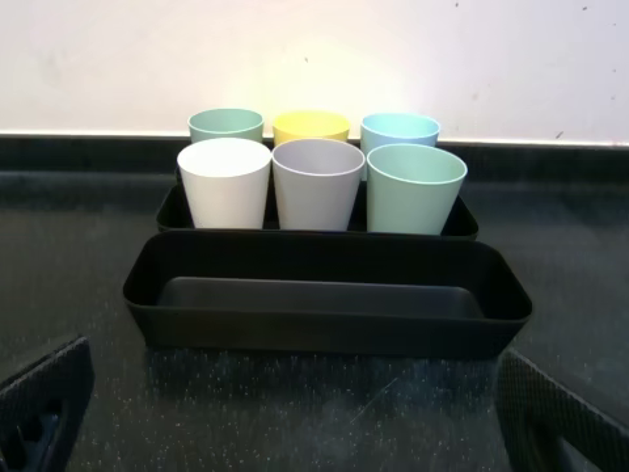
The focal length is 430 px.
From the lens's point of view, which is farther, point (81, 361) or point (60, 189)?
point (60, 189)

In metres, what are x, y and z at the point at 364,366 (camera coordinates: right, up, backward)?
(0.032, -0.085, -0.281)

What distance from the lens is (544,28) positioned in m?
0.43

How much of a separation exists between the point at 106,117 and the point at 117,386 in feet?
1.05

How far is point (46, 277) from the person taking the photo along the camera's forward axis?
1.072 ft

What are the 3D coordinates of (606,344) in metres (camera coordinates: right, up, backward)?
(0.200, -0.075, -0.313)

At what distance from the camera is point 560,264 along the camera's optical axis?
390mm

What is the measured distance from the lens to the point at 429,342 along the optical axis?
11.07 inches

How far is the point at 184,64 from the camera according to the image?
1.398 feet

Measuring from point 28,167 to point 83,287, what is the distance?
0.770 ft

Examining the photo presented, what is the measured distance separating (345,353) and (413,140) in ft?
0.67

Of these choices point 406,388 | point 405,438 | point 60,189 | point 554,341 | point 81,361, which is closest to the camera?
point 81,361

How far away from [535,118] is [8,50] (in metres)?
0.56

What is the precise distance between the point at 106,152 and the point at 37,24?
141mm

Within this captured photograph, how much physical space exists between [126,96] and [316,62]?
206mm

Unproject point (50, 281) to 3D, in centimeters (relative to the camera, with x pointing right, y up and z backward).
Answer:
(-21.5, -3.7, -32.4)

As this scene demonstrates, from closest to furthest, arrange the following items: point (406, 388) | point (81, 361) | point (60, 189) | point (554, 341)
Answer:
point (81, 361)
point (406, 388)
point (554, 341)
point (60, 189)

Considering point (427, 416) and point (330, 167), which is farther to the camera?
point (330, 167)

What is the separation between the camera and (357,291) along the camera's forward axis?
340mm

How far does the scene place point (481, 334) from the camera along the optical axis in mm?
277

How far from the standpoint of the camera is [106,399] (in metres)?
0.24

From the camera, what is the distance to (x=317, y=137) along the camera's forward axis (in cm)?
37.6

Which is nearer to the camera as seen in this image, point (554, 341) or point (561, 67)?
point (554, 341)
